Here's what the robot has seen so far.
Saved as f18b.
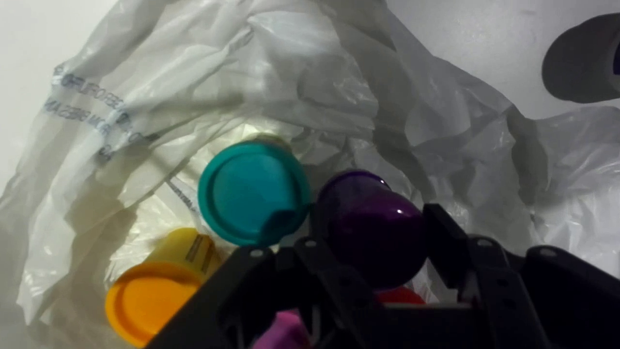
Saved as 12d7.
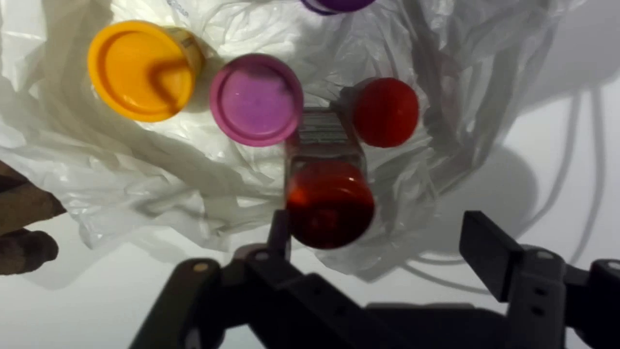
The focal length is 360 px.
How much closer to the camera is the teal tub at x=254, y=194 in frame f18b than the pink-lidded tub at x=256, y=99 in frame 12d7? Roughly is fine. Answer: 3 cm
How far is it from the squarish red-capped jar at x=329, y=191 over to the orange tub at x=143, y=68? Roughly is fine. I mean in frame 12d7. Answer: approx. 12 cm
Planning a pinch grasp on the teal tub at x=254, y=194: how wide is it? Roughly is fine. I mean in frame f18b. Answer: approx. 5 cm
